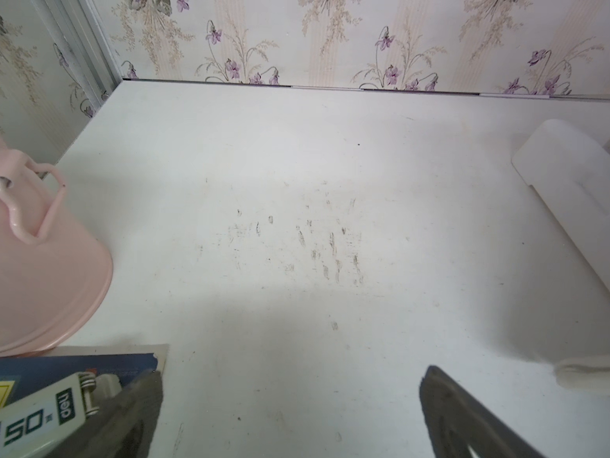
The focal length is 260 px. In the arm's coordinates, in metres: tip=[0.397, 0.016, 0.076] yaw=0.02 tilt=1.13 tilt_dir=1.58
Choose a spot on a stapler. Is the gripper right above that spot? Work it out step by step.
Stapler: pixel (27, 422)
Going straight down, the gripper lands at: (292, 406)
Offset right in the image ≈ -0.110 m
Offset up in the image ≈ -0.010 m
Image right, in the arm's axes = (cos(yaw), sin(yaw)) = (cos(0.02), sin(0.02)) = (1.000, 0.020)
Image up, in the arm's axes = (-sin(yaw), cos(yaw)) = (-0.020, 1.000)
Move = offset right * image right + offset up * image up = -0.110 * (1.000, 0.020) + (-0.010) * (-0.020, 1.000) = (-0.110, -0.012) m
Goal = tip + move = (0.397, 0.016) + (-0.110, -0.012) = (0.287, 0.004) m
Distance to move = sqrt((-0.110)^2 + (-0.012)^2) = 0.111 m
Lined up (within 0.02 m)? 0.111 >= 0.02, so no
